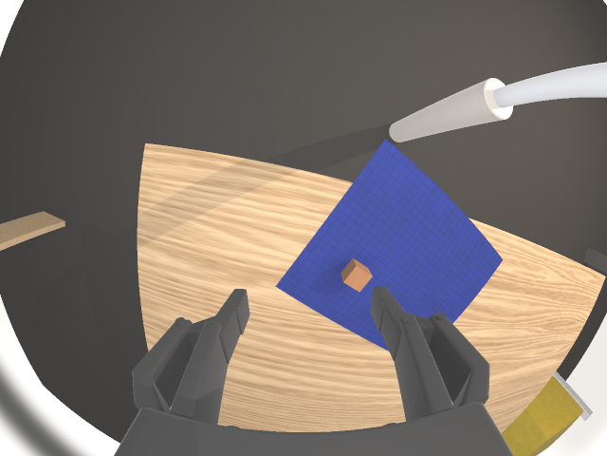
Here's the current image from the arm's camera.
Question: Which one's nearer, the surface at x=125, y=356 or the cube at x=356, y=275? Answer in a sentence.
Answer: It looks like the cube at x=356, y=275 is nearer.

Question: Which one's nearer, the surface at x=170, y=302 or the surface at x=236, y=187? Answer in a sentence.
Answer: It looks like the surface at x=236, y=187 is nearer.

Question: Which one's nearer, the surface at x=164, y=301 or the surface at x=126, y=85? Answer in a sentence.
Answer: It looks like the surface at x=164, y=301 is nearer.

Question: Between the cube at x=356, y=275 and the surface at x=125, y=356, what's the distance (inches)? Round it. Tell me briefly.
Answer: Roughly 78 inches.

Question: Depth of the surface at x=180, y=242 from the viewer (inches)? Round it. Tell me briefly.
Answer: 17 inches.

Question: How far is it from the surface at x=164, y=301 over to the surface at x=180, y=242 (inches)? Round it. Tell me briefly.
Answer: approx 6 inches

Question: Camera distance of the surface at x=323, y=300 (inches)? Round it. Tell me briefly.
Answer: Maybe 18 inches.

